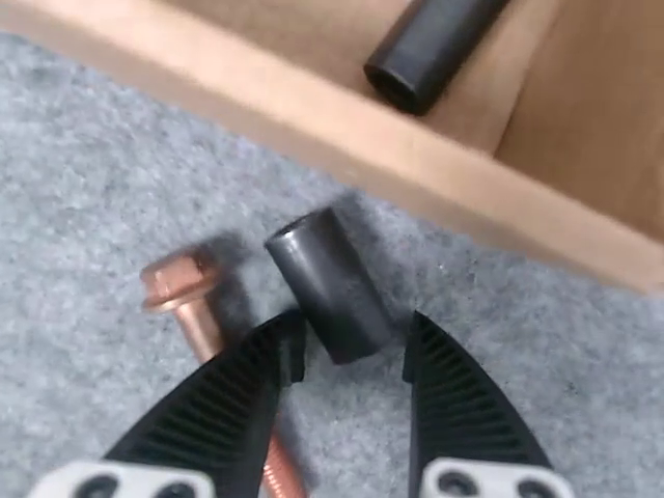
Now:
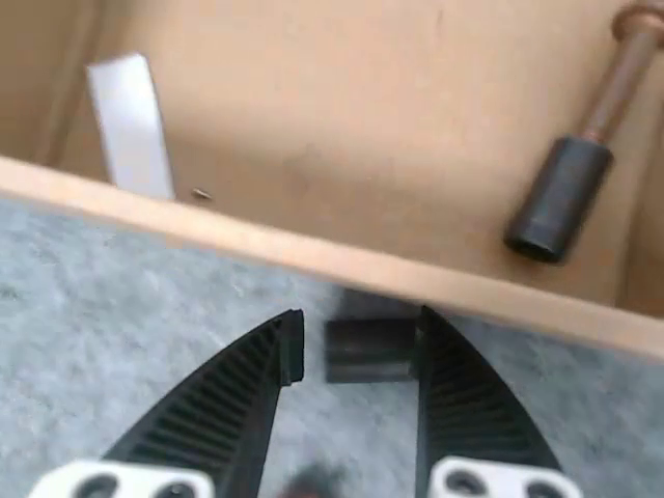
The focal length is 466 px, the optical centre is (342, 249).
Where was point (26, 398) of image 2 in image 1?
out of view
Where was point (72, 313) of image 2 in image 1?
out of view
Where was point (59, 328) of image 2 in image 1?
out of view
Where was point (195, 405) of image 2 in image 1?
on the gripper
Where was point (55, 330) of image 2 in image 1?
out of view
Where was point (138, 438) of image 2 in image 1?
on the gripper
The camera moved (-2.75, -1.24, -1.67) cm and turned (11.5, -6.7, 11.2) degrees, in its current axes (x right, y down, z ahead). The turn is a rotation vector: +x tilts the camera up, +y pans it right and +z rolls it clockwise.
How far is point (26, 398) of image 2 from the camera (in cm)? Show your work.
In image 1: out of view, so can't triangulate
Estimated depth ≈ 13.3 cm
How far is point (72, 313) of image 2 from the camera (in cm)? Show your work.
In image 1: out of view, so can't triangulate
Estimated depth ≈ 13.4 cm
